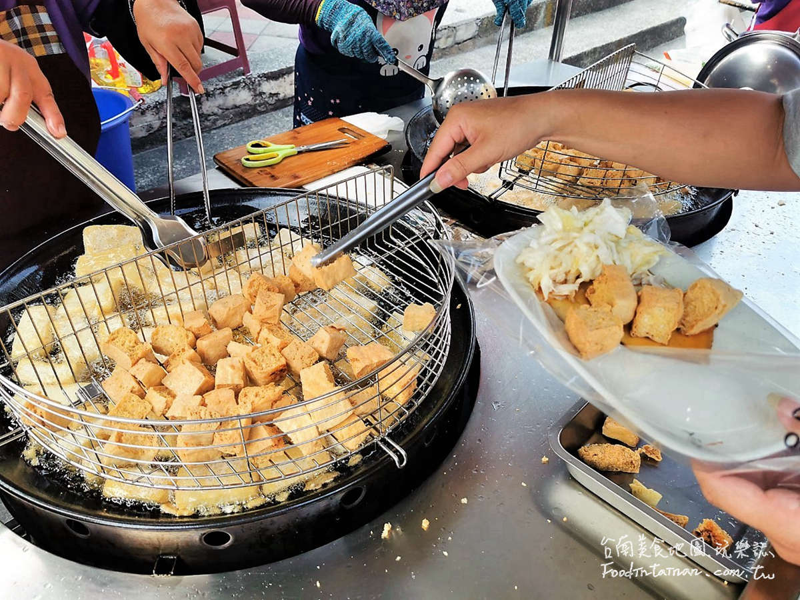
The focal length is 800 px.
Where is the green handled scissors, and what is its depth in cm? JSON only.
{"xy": [281, 151], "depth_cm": 144.6}
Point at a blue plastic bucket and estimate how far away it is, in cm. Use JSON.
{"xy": [115, 135], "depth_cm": 174.1}
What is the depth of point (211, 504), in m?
0.879
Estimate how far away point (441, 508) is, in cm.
94.4
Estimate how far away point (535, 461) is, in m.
0.988
